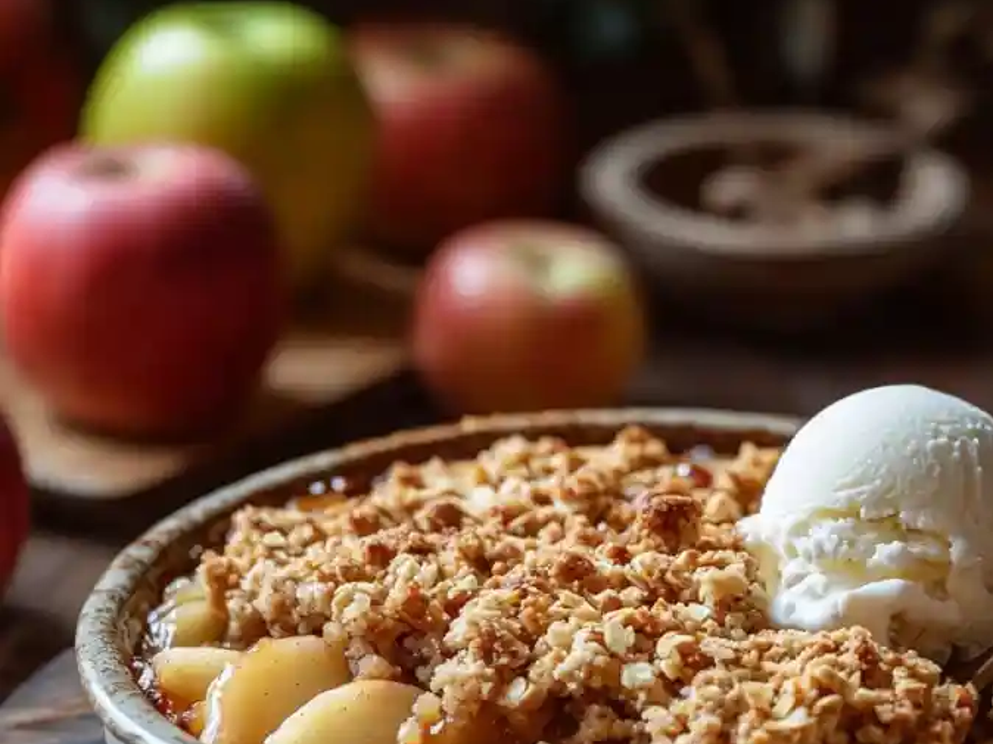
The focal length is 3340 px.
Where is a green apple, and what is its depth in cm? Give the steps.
Location: (251, 108)
Endpoints: (125, 31), (367, 187)
Apparent size = √((367 - 125)² + (187 - 31)²) = 288 px
Physical size ≈ 9.0 cm
Depth = focal length · physical size / apparent size = 3340 · 9.0 / 288 = 104.4 cm
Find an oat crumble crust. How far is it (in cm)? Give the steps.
Location: (584, 619)
Endpoints: (234, 531), (973, 715)
Apparent size = √((973 - 234)² + (715 - 531)²) = 762 px
Physical size ≈ 15.7 cm
Depth = focal length · physical size / apparent size = 3340 · 15.7 / 762 = 68.8 cm
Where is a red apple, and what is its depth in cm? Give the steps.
Location: (526, 318)
Endpoints: (414, 323), (644, 316)
Apparent size = √((644 - 414)² + (323 - 316)²) = 230 px
Physical size ≈ 6.8 cm
Depth = focal length · physical size / apparent size = 3340 · 6.8 / 230 = 98.7 cm
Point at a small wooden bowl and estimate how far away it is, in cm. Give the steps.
Location: (765, 254)
Endpoints: (587, 205), (956, 227)
Apparent size = √((956 - 587)² + (227 - 205)²) = 370 px
Physical size ≈ 11.6 cm
Depth = focal length · physical size / apparent size = 3340 · 11.6 / 370 = 104.7 cm
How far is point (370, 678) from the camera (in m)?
0.684
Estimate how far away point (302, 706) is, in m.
0.683
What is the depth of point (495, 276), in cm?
98.4
